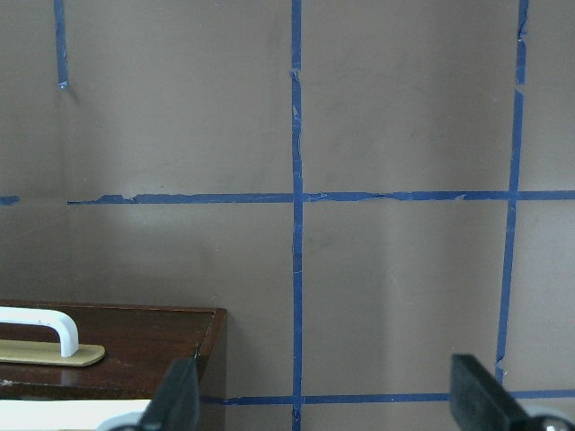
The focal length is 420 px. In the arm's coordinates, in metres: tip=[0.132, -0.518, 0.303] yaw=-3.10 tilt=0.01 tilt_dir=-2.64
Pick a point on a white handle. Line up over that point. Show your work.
White handle: at (58, 321)
Spot straight below the gripper: (298, 243)
Offset right in the image ~ -0.181 m
Offset up in the image ~ -0.028 m
Image right, in the arm's axes = (cos(yaw), sin(yaw)) = (cos(-3.10), sin(-3.10)) = (-0.999, -0.042)
Image up, in the arm's axes = (-sin(yaw), cos(yaw)) = (0.042, -0.999)
Move = offset right * image right + offset up * image up = -0.181 * (-0.999, -0.042) + (-0.028) * (0.042, -0.999) = (0.180, 0.036) m
Goal = tip + move = (0.132, -0.518) + (0.180, 0.036) = (0.312, -0.482) m
Length of the move = sqrt(0.180**2 + 0.036**2) = 0.184 m
Lined up to begin with (within 0.02 m)? 0.184 >= 0.02, so no
